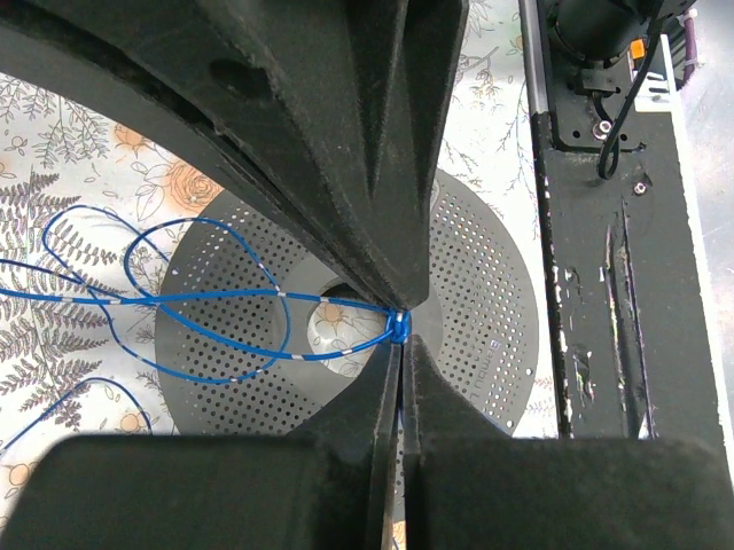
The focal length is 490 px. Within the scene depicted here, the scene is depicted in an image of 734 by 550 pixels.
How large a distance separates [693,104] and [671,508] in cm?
46.5

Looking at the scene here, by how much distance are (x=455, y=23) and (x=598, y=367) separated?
0.293 metres

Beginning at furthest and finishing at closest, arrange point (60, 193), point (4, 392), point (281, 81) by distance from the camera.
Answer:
point (60, 193) → point (4, 392) → point (281, 81)

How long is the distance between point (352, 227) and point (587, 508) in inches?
3.11

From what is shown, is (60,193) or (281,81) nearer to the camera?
(281,81)

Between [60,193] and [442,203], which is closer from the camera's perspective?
[442,203]

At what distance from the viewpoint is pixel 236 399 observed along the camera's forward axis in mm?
245

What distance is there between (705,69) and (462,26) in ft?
1.343

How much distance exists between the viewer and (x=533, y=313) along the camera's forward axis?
0.883 ft

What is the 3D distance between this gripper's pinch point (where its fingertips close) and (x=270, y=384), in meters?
0.125

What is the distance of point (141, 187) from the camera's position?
12.92 inches

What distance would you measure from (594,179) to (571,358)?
13.7 cm

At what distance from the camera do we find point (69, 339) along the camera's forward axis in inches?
12.04

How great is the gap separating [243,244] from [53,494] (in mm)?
232

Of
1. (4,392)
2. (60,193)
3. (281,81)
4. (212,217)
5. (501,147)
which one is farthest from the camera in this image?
(501,147)

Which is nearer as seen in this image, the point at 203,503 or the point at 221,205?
the point at 203,503

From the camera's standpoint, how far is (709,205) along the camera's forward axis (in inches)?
14.51

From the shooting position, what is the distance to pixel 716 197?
37.1 cm

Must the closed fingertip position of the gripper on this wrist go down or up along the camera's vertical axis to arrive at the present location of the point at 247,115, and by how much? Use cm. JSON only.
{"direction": "up", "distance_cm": 4.6}

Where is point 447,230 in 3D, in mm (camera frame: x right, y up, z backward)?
(46, 25, -273)

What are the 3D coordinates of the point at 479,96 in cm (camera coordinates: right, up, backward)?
(8.6, 13.5, -36.9)

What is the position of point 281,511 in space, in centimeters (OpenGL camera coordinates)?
(-0.5, -1.5, -3.1)

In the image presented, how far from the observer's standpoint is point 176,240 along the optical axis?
0.324 metres

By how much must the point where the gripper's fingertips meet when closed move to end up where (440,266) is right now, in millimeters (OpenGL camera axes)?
(30, 25, -120)

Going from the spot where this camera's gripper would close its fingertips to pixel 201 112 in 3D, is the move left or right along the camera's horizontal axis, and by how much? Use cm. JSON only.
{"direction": "left", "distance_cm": 4.0}

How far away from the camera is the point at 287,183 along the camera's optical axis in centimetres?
9.4

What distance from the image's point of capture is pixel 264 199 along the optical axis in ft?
0.344
